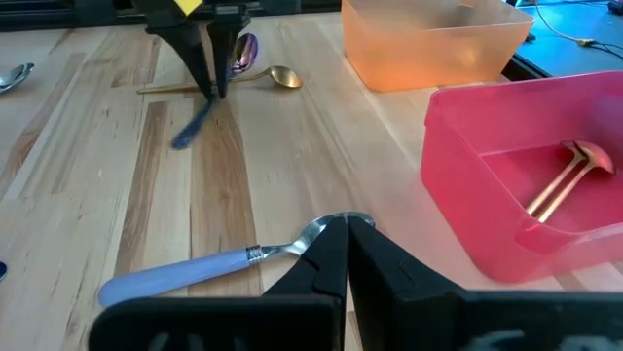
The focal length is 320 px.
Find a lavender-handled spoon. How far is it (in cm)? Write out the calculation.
Position in the image: (209, 270)
Edges: (97, 298), (371, 218)
Span in pixels = sqrt((371 - 97)**2 + (298 - 218)**2) = 285 px
Physical span ~ 17.5 cm
Depth = focal length * physical span / span in pixels = 320 * 17.5 / 285 = 19.6 cm
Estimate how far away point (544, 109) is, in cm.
26.2
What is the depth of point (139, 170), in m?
0.256
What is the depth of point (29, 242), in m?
0.206
